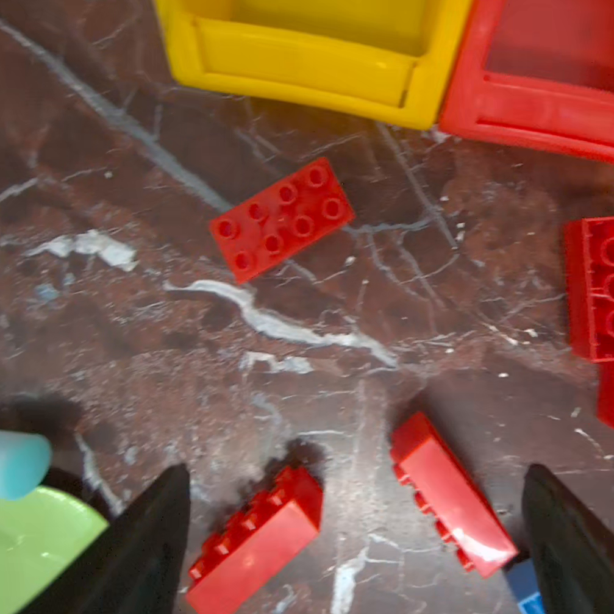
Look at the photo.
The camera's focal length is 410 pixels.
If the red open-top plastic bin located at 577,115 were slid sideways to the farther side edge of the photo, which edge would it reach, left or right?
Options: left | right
left

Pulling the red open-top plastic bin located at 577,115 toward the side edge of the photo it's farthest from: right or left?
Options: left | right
left

